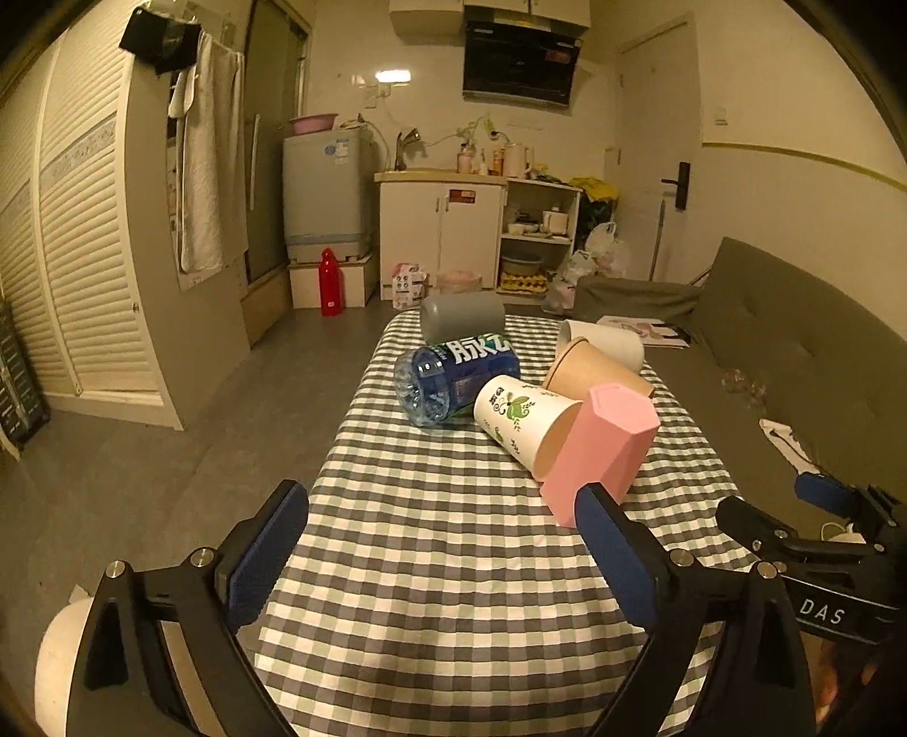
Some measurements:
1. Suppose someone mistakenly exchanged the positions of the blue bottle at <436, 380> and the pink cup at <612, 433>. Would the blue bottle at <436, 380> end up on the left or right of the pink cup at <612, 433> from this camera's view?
right
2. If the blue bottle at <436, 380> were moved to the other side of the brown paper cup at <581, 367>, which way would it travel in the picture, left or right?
right
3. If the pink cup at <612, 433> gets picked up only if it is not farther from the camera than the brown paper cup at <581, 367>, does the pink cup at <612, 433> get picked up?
yes
